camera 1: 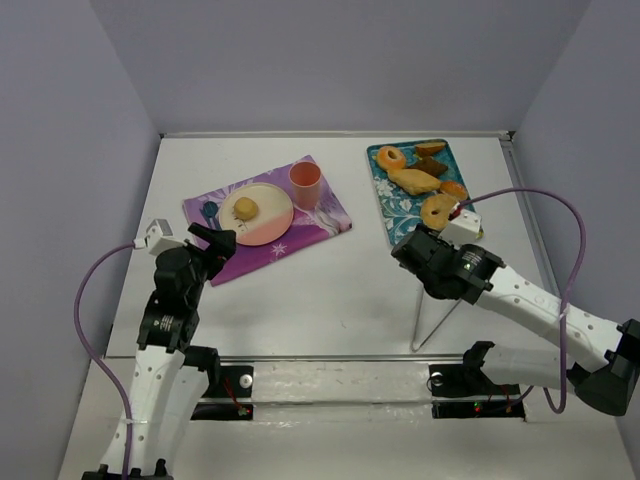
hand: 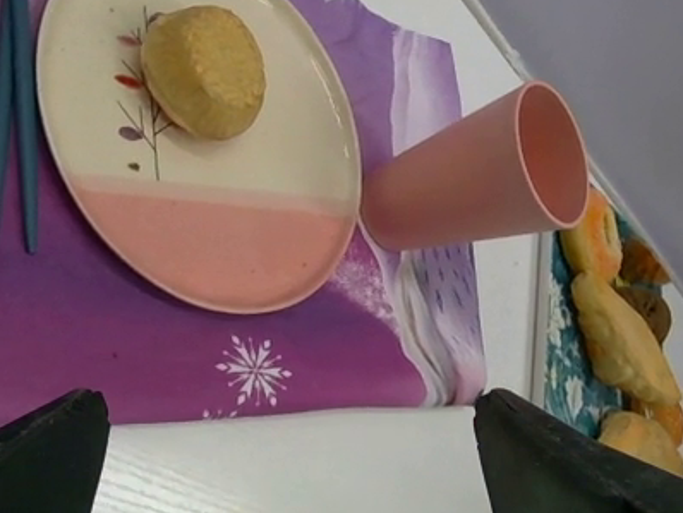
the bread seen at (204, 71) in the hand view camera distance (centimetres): 31.6
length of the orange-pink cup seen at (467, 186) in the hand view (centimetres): 13.8
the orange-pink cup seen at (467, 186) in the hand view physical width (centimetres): 7.2
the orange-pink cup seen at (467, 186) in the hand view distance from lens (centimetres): 38.2
